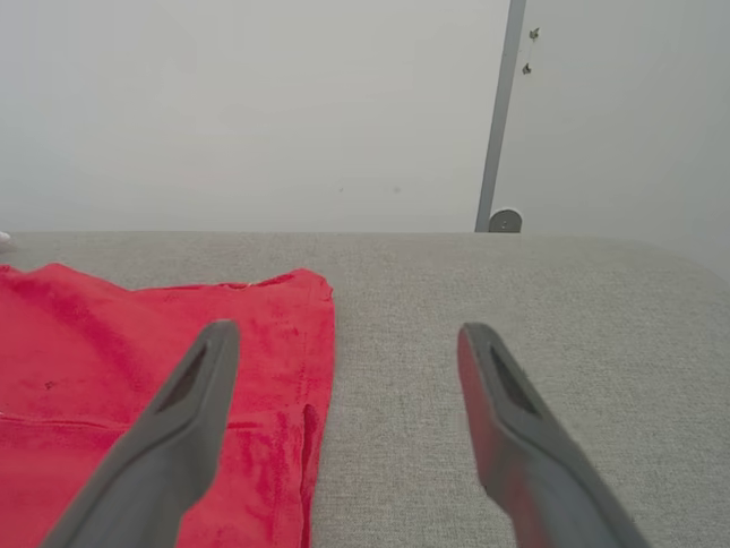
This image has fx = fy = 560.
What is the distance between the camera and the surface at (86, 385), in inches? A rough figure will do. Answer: That's 12 in.
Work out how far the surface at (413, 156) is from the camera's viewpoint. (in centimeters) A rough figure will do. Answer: Its depth is about 64 cm.
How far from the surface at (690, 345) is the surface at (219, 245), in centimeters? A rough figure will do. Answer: Roughly 35 cm.
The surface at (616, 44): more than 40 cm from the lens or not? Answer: yes
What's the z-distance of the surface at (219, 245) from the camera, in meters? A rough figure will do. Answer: Estimated at 0.45 m.
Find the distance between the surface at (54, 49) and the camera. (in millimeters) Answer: Its depth is about 559 mm.
